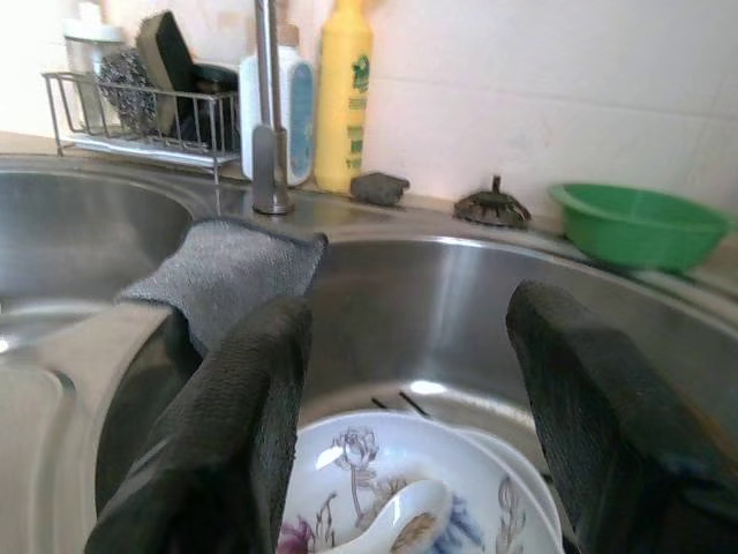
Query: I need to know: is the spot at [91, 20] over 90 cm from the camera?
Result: No.
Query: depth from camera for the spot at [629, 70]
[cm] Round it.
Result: Depth: 43 cm.
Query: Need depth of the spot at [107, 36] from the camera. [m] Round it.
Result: About 0.49 m.
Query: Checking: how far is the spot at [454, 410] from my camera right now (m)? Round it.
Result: The spot at [454, 410] sits about 0.43 m away.
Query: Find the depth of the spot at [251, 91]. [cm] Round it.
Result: Roughly 45 cm from the viewpoint.
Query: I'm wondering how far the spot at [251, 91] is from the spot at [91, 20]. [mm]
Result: Approximately 203 mm.
